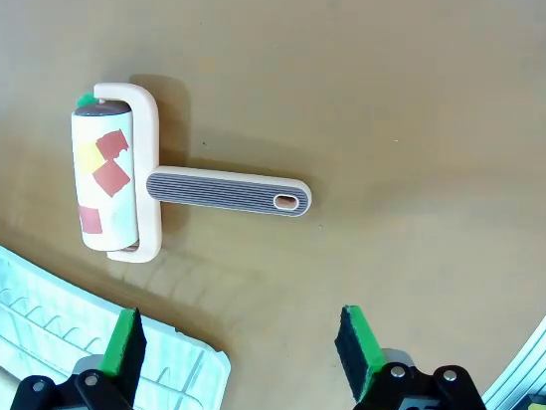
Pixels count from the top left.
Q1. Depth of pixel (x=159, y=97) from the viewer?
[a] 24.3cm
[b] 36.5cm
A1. a

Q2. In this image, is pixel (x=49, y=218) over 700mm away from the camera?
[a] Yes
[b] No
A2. b

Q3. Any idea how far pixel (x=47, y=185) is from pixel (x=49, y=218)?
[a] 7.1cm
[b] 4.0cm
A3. b

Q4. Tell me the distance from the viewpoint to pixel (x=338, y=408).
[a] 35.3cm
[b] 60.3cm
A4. a

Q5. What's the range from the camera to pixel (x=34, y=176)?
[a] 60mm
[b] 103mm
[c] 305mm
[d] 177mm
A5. c

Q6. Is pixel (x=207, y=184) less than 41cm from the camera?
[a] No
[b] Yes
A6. b

